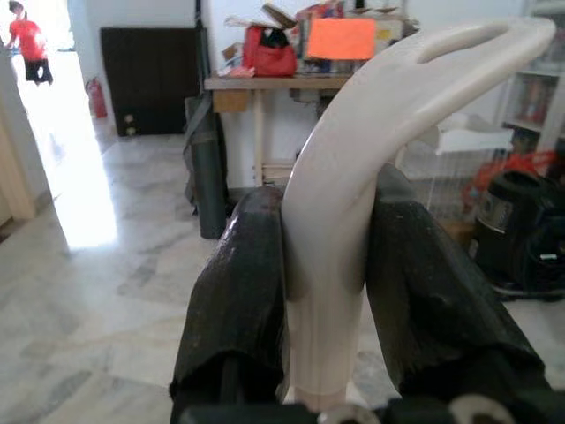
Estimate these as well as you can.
Prompt: camera to point (303, 281) longer than camera to point (107, 359)?
Response: no

Prompt: Camera-to-point (94, 341) range?
Response: That's 105.2 centimeters.

Prompt: If you measured straight from point (107, 359) to point (32, 334) with a ruler, what would you get?
Response: 28.1 centimeters

Prompt: What's the z-distance of point (132, 359) from the camera?
Response: Approximately 99.3 centimeters.

Prompt: Checking: how far is point (325, 355) from point (132, 359)?
Response: I get 106.2 centimeters.

Prompt: how far away is point (32, 334) from the camera in this shot
Response: About 107.7 centimeters from the camera.

Prompt: is point (305, 224) nearer to camera compared to point (325, 355)
Response: yes

